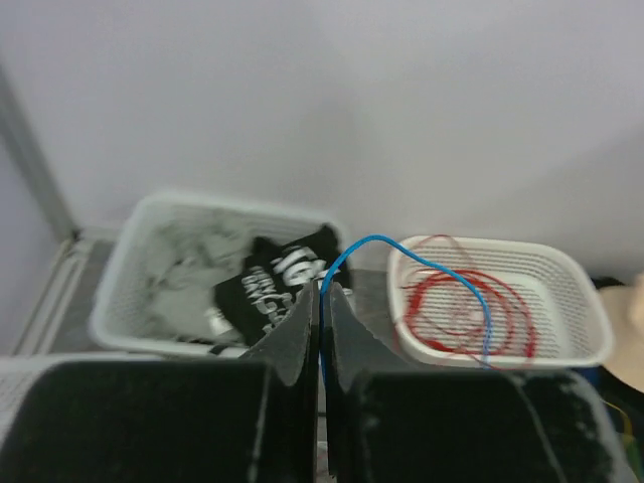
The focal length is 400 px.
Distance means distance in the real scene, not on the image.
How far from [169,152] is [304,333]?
573 millimetres

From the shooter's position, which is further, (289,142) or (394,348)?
(394,348)

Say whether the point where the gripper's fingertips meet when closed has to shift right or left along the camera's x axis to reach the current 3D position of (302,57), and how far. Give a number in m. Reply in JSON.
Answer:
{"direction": "left", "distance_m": 0.029}

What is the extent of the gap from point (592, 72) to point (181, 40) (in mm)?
492

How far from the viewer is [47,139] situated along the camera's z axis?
556 millimetres

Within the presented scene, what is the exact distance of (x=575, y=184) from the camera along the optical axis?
0.617m

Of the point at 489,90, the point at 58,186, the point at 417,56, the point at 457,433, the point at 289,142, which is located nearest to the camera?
the point at 457,433

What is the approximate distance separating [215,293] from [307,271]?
0.138 m

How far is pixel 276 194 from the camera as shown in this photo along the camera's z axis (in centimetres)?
65.9

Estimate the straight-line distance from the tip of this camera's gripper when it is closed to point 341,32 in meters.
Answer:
0.392

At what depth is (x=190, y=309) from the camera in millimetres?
573

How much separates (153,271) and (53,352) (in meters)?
0.182

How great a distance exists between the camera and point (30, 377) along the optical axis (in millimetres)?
484

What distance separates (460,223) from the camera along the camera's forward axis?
0.703 meters

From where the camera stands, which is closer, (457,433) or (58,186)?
(457,433)

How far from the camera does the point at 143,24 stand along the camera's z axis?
1.452 feet

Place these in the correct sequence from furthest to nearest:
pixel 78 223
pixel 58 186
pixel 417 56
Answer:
pixel 78 223 > pixel 58 186 > pixel 417 56

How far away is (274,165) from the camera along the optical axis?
1.997 feet

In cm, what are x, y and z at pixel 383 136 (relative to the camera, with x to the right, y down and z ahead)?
(7.9, -15.1, 55.8)

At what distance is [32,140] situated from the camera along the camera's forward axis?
0.541 m

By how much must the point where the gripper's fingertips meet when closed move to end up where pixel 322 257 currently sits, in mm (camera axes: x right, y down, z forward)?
(-7, 3, 473)

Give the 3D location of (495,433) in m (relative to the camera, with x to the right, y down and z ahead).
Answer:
(0.013, 0.015, 0.030)

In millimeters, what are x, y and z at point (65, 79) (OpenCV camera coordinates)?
(-337, -210, 500)

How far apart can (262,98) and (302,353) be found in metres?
0.488

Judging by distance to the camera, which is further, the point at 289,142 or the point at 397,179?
the point at 397,179

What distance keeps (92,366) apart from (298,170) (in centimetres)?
59.5

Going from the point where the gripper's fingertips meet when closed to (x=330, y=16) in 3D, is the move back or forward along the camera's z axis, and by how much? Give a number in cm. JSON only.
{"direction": "forward", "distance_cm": 28.1}
